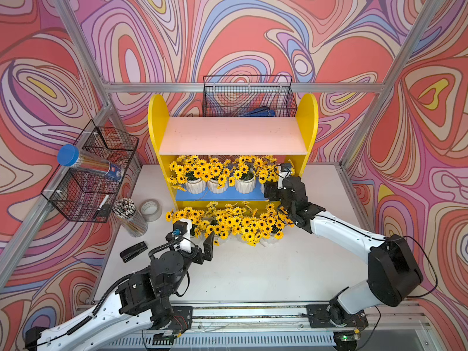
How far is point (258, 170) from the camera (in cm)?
83.7
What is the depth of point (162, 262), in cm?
49.2
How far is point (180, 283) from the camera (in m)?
0.562
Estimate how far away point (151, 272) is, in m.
0.520
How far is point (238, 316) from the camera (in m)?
0.760
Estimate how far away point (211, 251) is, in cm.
61.3
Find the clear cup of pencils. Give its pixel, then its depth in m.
(124, 209), 0.815 m
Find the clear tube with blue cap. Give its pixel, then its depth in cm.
(115, 171), 77.0 cm
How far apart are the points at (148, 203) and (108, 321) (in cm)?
60.7
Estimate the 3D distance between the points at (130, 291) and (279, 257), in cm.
61.3
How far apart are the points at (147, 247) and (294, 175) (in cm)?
67.8
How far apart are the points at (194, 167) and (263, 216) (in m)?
0.329
